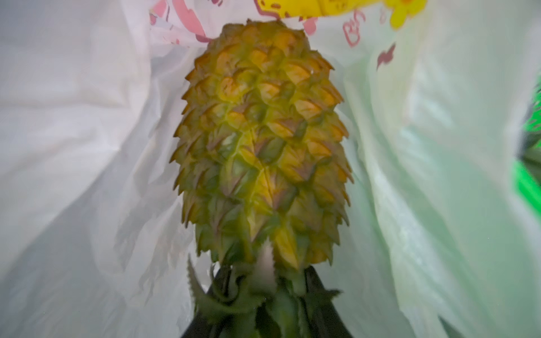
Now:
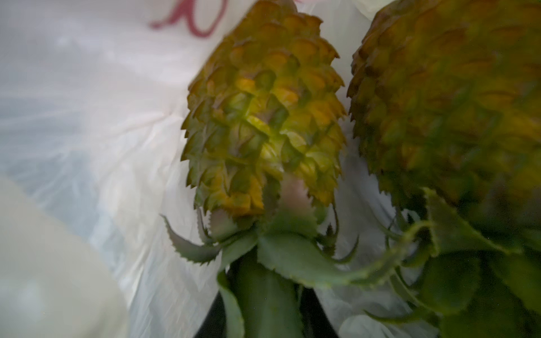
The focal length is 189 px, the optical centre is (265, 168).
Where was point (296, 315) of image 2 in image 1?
on the gripper
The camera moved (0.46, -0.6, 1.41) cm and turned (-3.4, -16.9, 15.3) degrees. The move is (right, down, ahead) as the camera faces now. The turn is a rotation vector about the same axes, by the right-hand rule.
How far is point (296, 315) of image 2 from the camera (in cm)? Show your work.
Match in image 1: it moves with the camera, so can't triangulate
Estimated depth ≈ 6.2 cm
